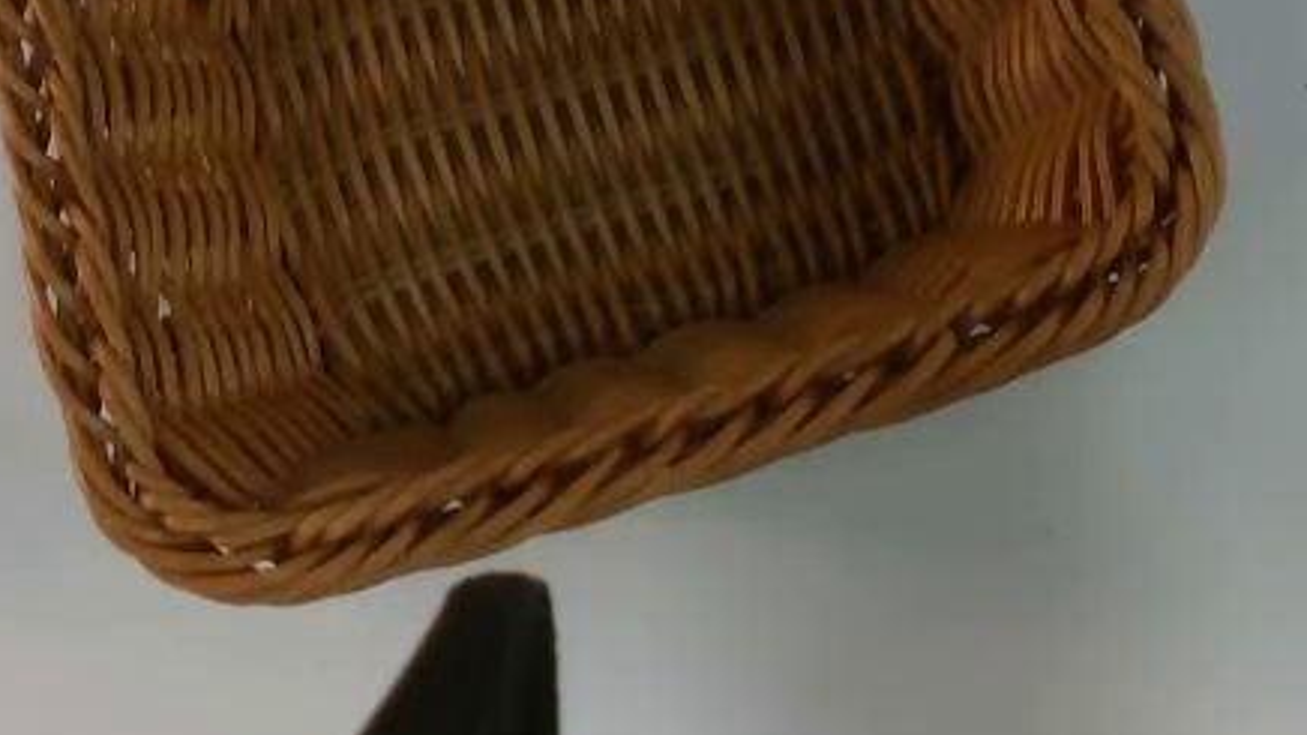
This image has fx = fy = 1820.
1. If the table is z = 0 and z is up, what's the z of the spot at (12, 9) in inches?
2.4 inches
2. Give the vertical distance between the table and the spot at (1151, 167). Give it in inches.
2.6 inches
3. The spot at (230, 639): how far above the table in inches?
0.0 inches
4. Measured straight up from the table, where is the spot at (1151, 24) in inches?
2.6 inches
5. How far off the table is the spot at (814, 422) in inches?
2.6 inches
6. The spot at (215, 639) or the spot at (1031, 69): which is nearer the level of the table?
The spot at (215, 639)
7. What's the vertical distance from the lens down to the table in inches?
14.0 inches
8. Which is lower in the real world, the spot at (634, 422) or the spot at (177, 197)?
The spot at (177, 197)
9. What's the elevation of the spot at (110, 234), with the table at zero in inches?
2.2 inches
